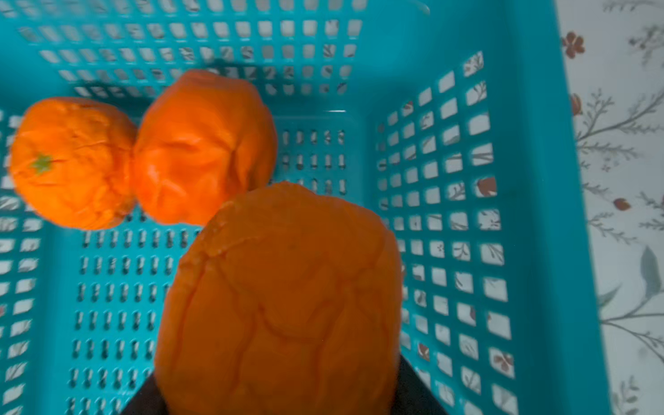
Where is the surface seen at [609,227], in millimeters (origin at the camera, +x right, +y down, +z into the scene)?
(168, 10, 215)

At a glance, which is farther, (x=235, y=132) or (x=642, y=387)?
(x=642, y=387)

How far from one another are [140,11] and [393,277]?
5.75 inches

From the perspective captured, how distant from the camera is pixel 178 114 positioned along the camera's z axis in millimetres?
121

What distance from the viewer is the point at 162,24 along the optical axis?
0.126 m

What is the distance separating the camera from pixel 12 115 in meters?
0.137

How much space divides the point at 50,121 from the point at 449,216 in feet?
0.610

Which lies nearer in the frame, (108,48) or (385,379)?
(385,379)

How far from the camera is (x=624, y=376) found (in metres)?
0.208

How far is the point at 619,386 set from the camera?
8.16 inches

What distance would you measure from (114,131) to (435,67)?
15.5 centimetres

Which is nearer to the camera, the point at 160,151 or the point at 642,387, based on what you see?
the point at 160,151

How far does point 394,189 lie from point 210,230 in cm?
10.9

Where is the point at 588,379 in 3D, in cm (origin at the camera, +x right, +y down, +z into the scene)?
(6.8, 4.3, 9.6)

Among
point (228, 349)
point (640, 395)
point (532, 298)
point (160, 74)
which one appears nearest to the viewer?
point (228, 349)

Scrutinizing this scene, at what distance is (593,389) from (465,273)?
0.043 metres

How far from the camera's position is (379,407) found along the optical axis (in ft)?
0.248

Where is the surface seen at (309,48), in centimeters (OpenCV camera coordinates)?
(-1.2, -7.5, 14.8)

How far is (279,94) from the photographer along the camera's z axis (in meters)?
0.176

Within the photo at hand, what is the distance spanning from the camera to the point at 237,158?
5.20 inches

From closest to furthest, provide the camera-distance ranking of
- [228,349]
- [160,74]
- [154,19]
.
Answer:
[228,349]
[154,19]
[160,74]

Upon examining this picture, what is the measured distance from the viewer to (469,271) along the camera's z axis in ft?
0.403

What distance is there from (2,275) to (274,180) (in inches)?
6.00
